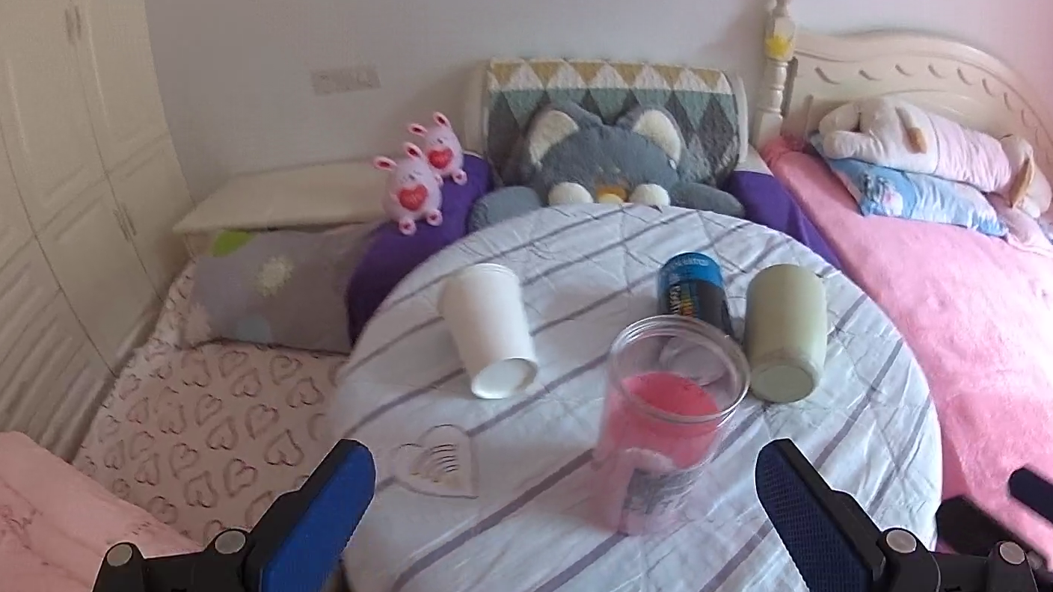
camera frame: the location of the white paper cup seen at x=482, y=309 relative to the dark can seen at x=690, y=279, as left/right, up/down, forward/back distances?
17.1 cm to the left, 2.6 cm down and 3.2 cm back

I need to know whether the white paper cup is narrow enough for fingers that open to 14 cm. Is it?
yes

